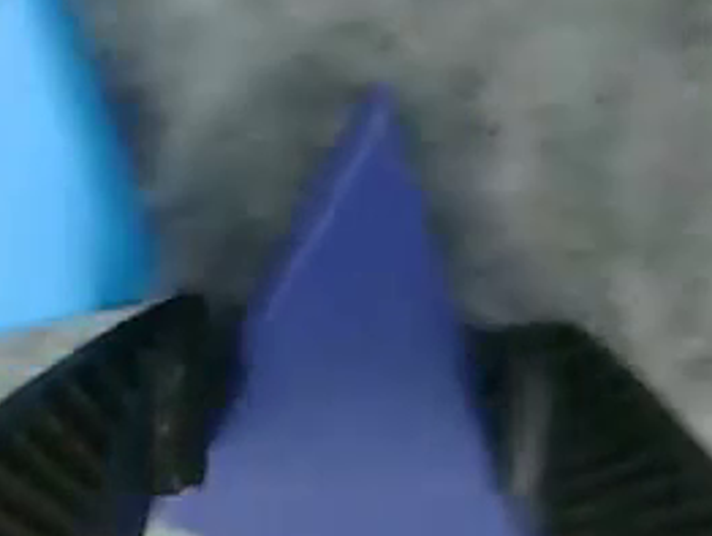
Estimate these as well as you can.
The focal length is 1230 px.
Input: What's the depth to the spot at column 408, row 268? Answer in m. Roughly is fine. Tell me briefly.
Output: It's 0.11 meters away.
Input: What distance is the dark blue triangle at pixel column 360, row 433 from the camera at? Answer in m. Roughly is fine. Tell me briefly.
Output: Somewhere near 0.12 meters.
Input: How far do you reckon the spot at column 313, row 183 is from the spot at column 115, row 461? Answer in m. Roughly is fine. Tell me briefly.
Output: Best guess: 0.03 meters.
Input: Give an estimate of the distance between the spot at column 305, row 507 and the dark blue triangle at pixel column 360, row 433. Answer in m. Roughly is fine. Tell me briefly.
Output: Approximately 0.01 meters.
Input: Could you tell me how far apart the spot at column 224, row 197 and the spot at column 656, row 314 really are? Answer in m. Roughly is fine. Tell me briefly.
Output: ~0.04 meters
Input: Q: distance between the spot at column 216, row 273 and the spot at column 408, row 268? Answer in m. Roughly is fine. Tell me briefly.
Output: That's roughly 0.02 meters.
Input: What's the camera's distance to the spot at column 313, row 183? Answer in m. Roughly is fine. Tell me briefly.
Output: Its depth is about 0.11 meters.
